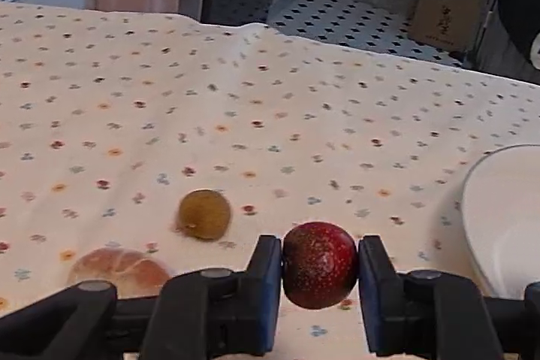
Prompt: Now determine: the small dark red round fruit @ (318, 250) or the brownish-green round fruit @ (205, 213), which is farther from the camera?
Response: The brownish-green round fruit.

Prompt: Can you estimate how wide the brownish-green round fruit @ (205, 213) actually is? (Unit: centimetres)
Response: 2.8cm.

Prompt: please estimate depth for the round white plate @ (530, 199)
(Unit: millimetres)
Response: 348mm.

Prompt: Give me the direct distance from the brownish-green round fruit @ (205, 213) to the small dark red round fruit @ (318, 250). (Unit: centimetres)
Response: 14.8cm.

